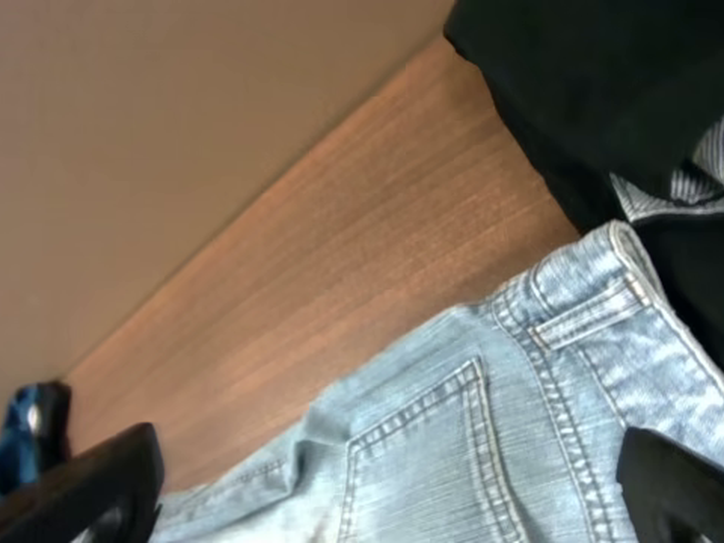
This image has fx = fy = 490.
Prompt: Relative move from jaws to the pocket? No need to be exact.
Response: Right: 13 mm, then down: 141 mm, then forward: 114 mm

Prompt: How far in front of the tool tip does the denim at (454, 447) sit along the approach axis, ignoring sideways offset? No need to be exact.
Response: About 120 mm

Prompt: Looking at the image, does the denim at (454, 447) sit to the right of the end effector?
Response: Yes

